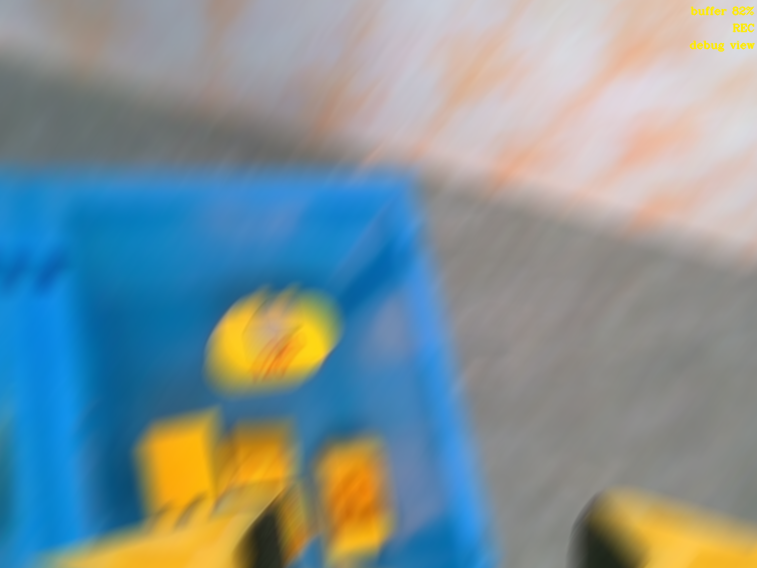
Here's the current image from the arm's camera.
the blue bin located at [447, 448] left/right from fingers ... right by 0.6 centimetres
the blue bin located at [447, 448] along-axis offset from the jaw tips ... 11.7 centimetres
